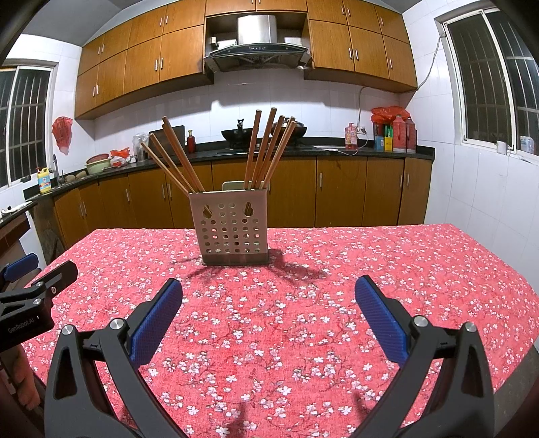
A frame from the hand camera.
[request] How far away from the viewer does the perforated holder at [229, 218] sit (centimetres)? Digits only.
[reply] 34.5
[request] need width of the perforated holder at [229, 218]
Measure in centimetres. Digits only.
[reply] 12.7
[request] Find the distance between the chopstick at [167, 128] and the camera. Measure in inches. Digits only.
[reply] 9.9
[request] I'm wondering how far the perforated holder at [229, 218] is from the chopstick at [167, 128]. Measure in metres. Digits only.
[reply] 0.176
